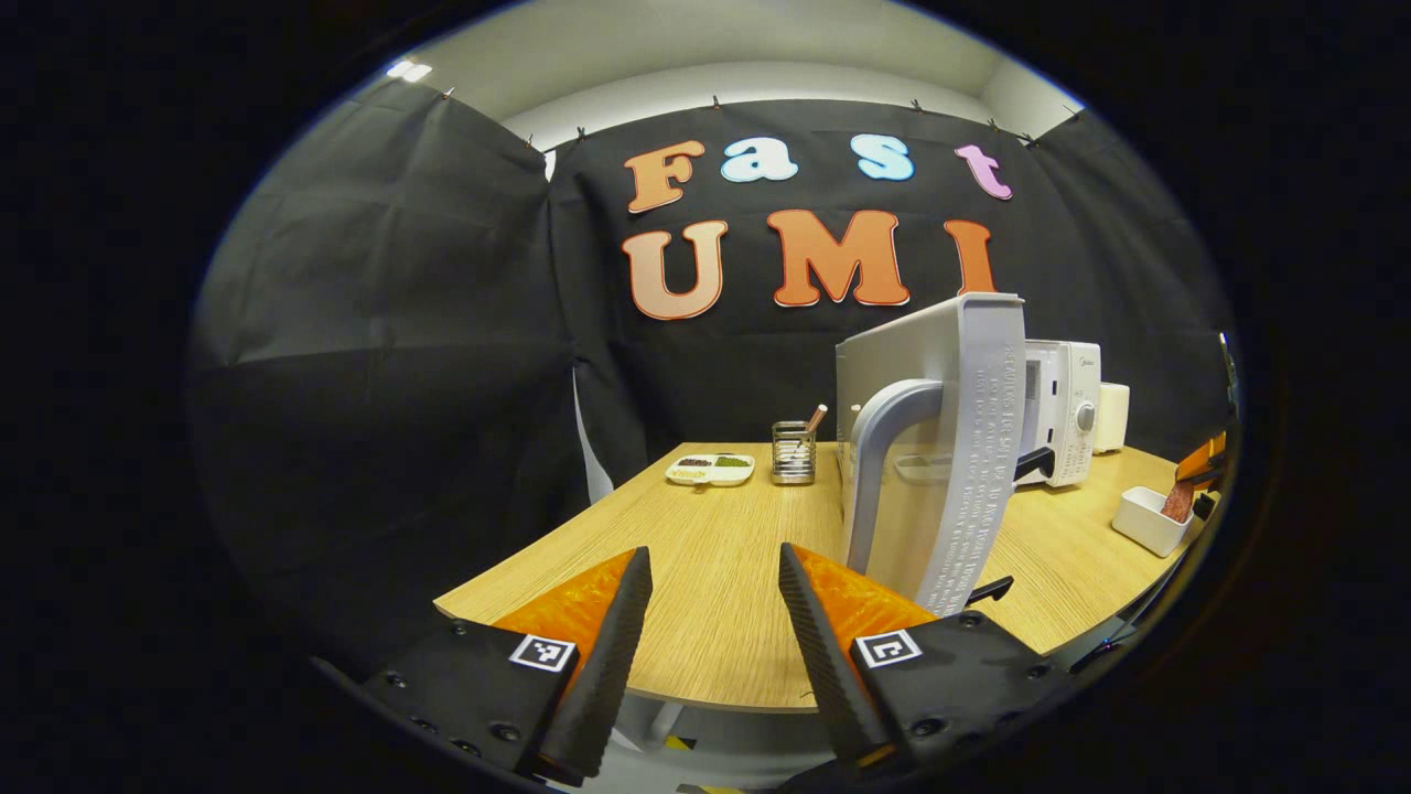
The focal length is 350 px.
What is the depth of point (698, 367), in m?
1.00
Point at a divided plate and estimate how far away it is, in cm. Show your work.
Position in the image: (711, 469)
Edges: (666, 470), (754, 470)
Size in the image = 754 − 666 = 88 px
Physical size ≈ 16.8 cm
Depth = focal length × physical size ÷ size in the image = 350 × 16.8 ÷ 88 = 66.8 cm
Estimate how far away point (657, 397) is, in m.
1.06
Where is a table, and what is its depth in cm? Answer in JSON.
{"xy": [706, 551], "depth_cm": 37.3}
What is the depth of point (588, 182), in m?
0.96
